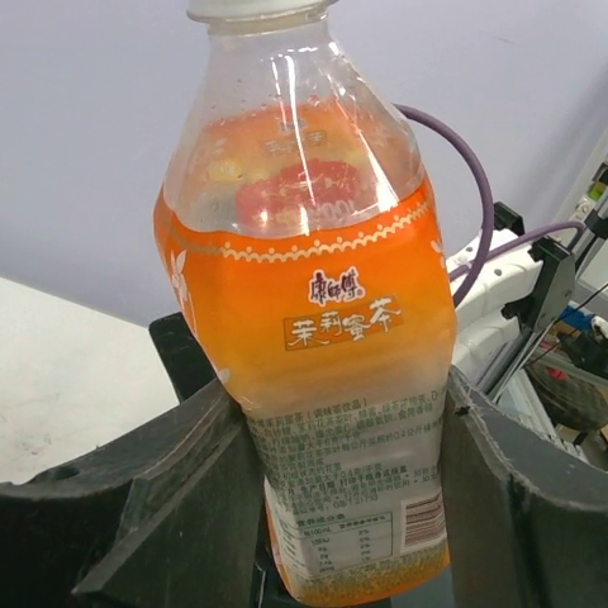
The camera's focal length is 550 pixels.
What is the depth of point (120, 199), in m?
0.737
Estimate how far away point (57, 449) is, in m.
0.554
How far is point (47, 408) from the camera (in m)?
0.588
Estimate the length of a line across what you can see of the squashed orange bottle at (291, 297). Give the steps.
True size ~ 5.4 cm
Endpoints: (192, 331), (441, 246)
Size in pixels = sqrt((441 - 192)**2 + (331 - 246)**2) = 263 px
